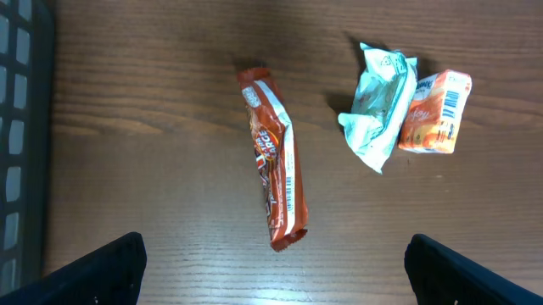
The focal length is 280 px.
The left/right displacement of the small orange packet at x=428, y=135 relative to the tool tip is 14.1 centimeters to the right.
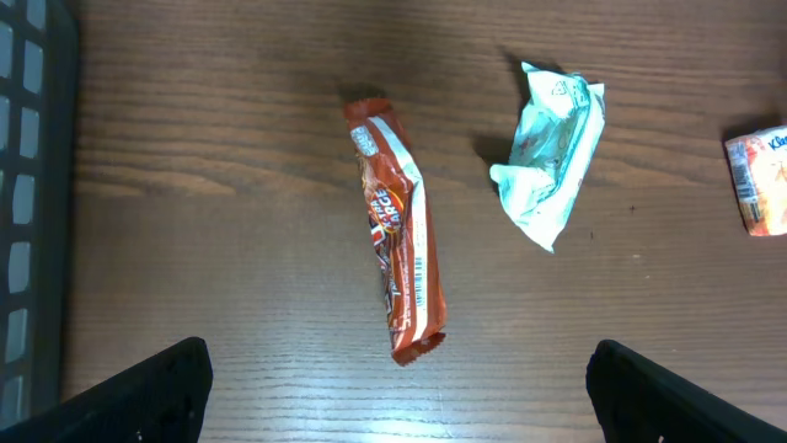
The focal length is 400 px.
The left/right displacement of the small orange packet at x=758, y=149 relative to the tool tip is 26.7 centimeters to the right.
